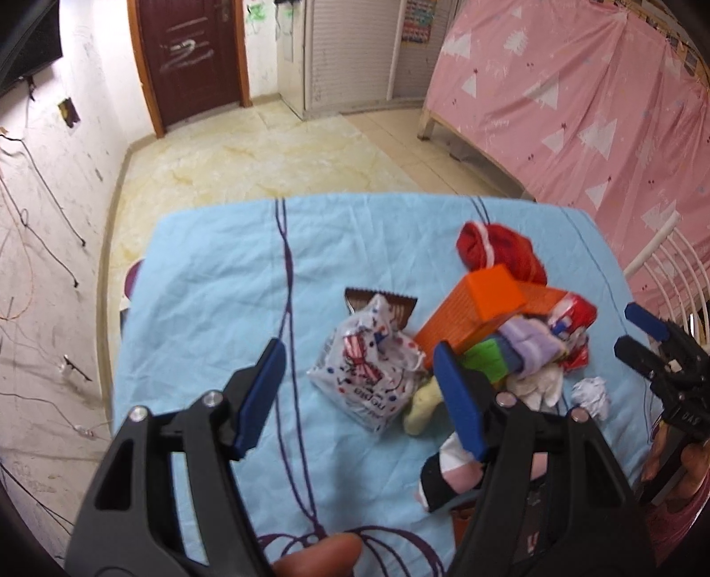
The surface at (306, 266) is how far from the camera?
A) 0.7 ft
B) 1.4 ft
C) 1.0 ft

A

What's the length of the vector from the surface at (551, 355) to the surface at (377, 159)?
A) 3.0 ft
B) 1.7 ft
C) 5.4 ft

C

Need the farther of the surface at (345, 163) and the surface at (259, 460) from the camera.
A) the surface at (259, 460)
B) the surface at (345, 163)

B

As seen in the photo, which lies farther from the camera: the surface at (551, 355) or the surface at (260, 119)?
A) the surface at (260, 119)
B) the surface at (551, 355)

A

camera to the surface at (388, 137) distance pls
A) 5.7 ft
B) 3.8 ft

A

What's the camera's distance to the surface at (377, 159)?
A) 5.2 ft
B) 3.1 ft
C) 8.7 ft
D) 1.8 ft

A

